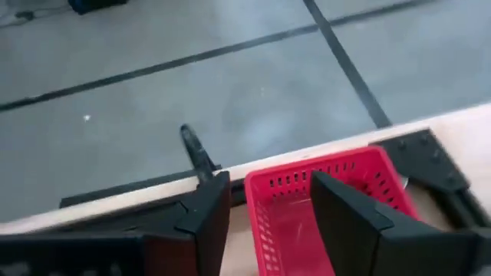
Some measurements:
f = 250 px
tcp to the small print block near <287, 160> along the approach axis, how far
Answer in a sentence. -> The camera can't see the small print block from here.
Give a pixel on the red perforated plastic basket, and its distance along the optical axis in inches. -> <295, 227>, 8.9 inches
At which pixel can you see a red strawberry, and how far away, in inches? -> This photo doesn't show any red strawberry.
